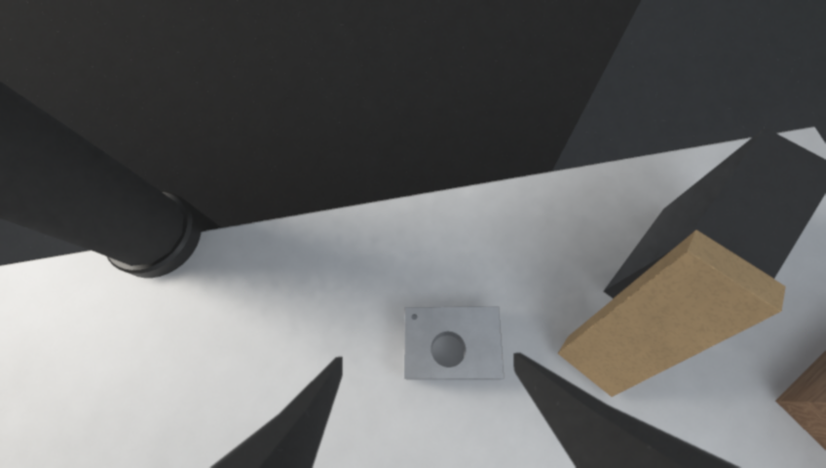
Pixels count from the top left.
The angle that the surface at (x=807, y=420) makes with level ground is 90°.
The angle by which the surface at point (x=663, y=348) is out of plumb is 22°.
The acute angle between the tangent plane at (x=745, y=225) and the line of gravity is 90°.
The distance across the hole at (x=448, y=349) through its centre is 2.9 centimeters.
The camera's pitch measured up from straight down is 22°.
